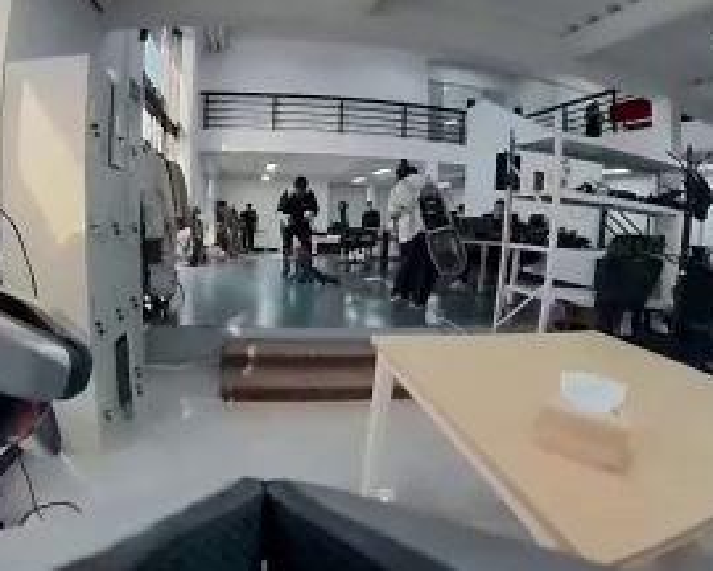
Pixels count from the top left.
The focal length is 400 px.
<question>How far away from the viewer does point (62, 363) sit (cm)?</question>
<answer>13.3cm</answer>
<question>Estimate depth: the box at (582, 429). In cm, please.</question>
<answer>65.4cm</answer>
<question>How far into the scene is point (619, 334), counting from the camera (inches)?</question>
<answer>99.1in</answer>
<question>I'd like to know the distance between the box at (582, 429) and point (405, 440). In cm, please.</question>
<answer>158.7cm</answer>
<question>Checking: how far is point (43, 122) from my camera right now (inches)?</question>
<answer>50.1in</answer>
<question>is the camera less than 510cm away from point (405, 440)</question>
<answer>yes</answer>
